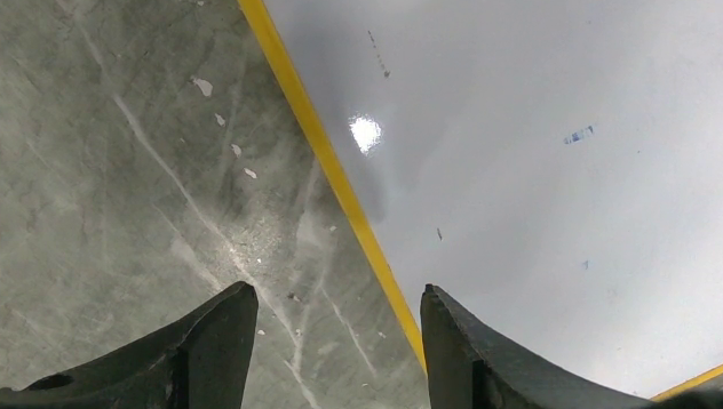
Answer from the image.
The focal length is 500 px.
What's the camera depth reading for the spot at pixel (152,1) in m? 0.131 meters
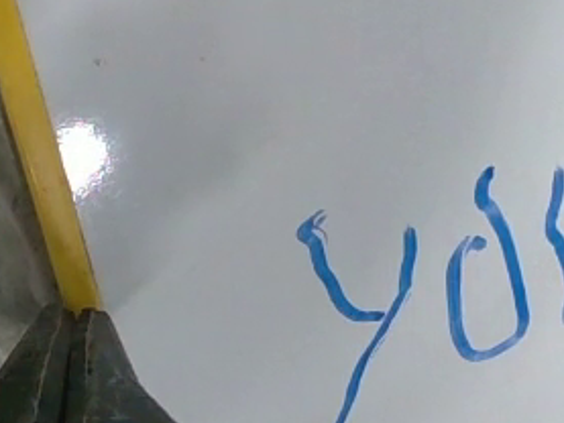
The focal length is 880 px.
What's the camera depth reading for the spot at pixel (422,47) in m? 0.159 meters
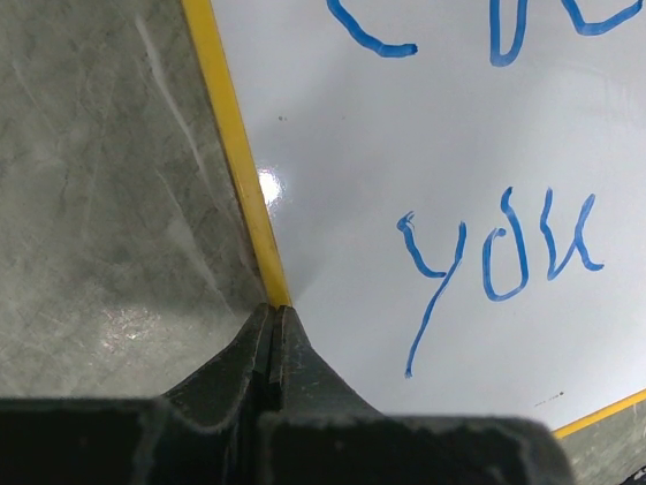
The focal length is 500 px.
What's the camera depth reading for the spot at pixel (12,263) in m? 0.121 meters
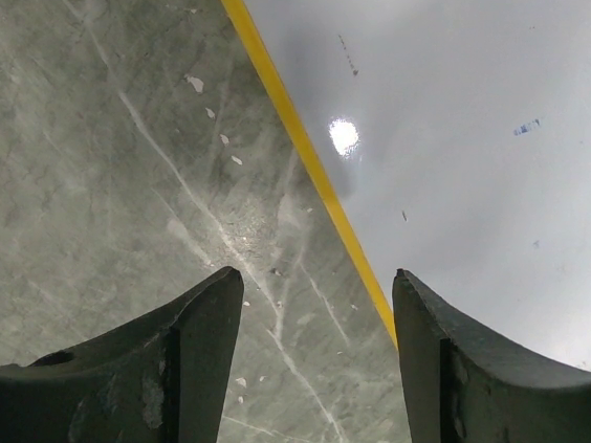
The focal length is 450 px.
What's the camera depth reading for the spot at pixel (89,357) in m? 0.079 meters
